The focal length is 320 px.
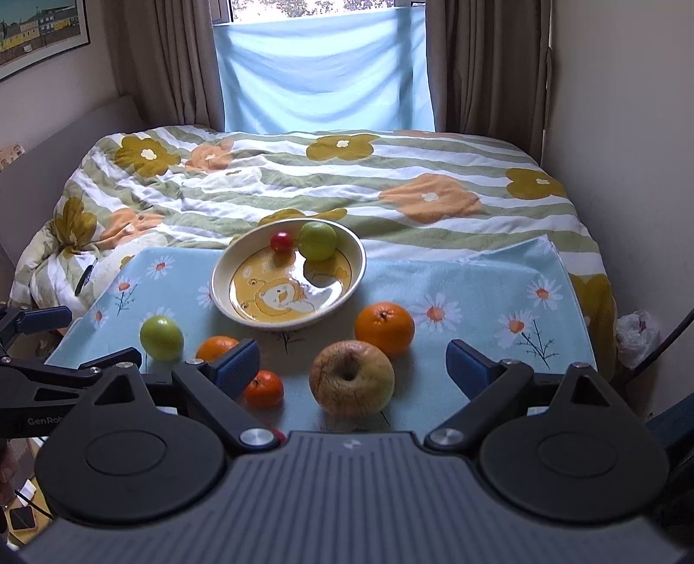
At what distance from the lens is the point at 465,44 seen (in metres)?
1.10

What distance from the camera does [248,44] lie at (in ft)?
4.34

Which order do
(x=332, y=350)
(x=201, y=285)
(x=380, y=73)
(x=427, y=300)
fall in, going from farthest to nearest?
1. (x=380, y=73)
2. (x=201, y=285)
3. (x=427, y=300)
4. (x=332, y=350)

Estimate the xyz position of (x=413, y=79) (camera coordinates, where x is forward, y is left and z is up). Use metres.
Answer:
(1.392, -0.313, 0.925)

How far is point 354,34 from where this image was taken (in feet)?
4.15

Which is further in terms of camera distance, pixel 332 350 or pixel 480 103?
pixel 480 103

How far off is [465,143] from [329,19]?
2.950 feet

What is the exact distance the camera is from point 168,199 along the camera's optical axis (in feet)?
3.44

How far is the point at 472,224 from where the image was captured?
0.78 metres

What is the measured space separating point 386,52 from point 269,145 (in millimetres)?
750

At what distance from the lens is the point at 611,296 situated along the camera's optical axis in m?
0.54

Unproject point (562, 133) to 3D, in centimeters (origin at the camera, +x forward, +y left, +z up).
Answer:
(102.7, -86.7, 54.0)

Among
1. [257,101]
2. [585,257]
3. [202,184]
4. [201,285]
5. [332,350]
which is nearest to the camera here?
[332,350]

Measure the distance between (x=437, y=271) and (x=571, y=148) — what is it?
1046 millimetres

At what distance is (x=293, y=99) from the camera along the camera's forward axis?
4.970ft

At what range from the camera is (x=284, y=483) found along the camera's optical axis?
0.04 m

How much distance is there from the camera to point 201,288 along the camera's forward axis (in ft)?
1.39

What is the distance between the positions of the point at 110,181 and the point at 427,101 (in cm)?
151.7

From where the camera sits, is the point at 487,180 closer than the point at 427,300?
No

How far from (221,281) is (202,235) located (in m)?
0.54

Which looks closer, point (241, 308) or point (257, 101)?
point (241, 308)

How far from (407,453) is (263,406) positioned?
265mm

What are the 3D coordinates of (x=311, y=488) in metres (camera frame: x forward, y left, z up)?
(0.044, 0.006, -0.036)
